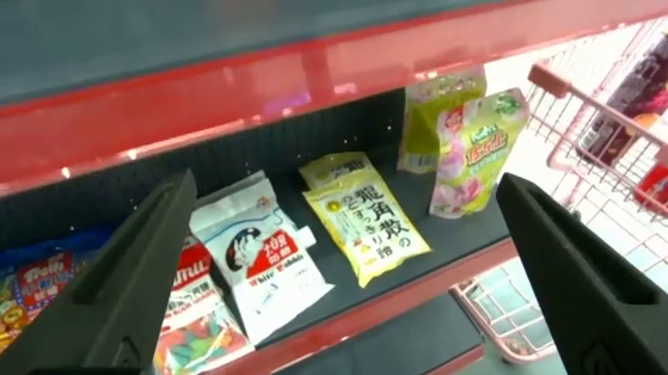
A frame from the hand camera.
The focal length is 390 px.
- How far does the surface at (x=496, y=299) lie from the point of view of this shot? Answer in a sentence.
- The distance from the camera to the surface at (x=496, y=299) comes out to 114.6 cm.
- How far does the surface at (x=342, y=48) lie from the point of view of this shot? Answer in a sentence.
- The distance from the camera to the surface at (x=342, y=48) comes out to 23.8 cm.
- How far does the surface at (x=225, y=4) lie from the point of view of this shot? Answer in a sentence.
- The distance from the camera to the surface at (x=225, y=4) comes out to 25.8 cm.
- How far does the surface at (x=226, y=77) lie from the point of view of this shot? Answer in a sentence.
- The distance from the camera to the surface at (x=226, y=77) comes out to 21.5 cm.
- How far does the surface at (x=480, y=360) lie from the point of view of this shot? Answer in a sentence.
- The distance from the camera to the surface at (x=480, y=360) comes out to 100.9 cm.
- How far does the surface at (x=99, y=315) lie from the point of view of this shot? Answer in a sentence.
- The distance from the camera to the surface at (x=99, y=315) comes out to 7.2 cm.
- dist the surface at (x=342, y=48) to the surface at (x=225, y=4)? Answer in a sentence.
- The actual distance between the surface at (x=342, y=48) and the surface at (x=225, y=4) is close to 8.7 cm.
